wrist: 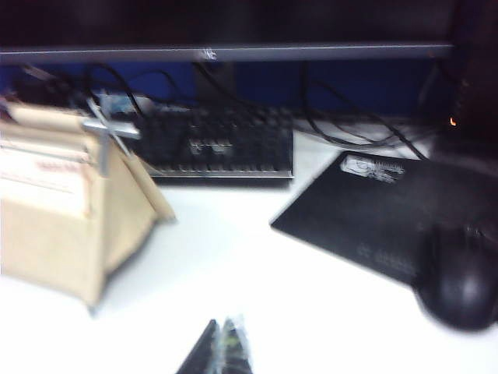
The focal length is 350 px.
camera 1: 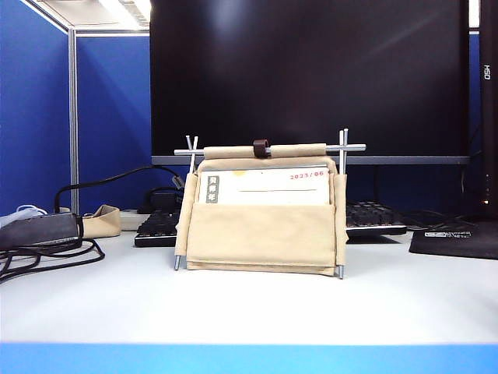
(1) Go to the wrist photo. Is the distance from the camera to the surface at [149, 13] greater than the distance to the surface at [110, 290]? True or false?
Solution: true
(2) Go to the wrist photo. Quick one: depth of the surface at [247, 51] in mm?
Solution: approximately 442 mm
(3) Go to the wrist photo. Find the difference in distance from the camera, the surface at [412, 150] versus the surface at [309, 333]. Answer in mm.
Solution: approximately 232 mm
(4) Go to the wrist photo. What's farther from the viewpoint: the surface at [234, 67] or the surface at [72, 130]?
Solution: the surface at [234, 67]
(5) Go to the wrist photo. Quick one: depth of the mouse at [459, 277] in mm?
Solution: approximately 280 mm
